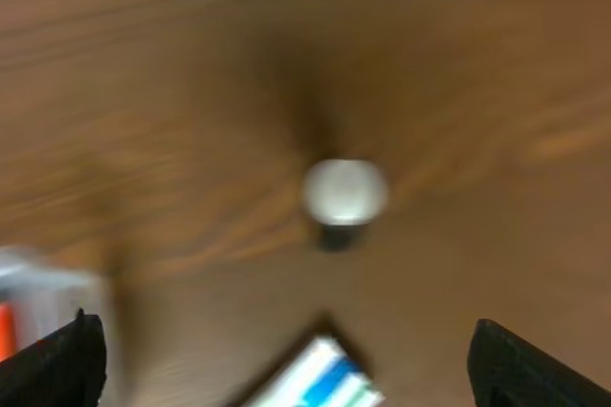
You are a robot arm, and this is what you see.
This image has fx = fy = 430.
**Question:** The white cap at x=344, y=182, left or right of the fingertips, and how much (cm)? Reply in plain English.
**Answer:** Seen from the wrist camera, the white cap at x=344, y=182 is offset from the fingertips by 2.7 cm right.

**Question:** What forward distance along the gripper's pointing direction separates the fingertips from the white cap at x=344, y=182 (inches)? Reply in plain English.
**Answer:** Ignoring sideways offset, the white cap at x=344, y=182 is ahead of the fingertips along the gripper's axis by 4.4 in.

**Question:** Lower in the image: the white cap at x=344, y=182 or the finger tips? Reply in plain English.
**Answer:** In the image, the finger tips appear lower than the white cap at x=344, y=182.

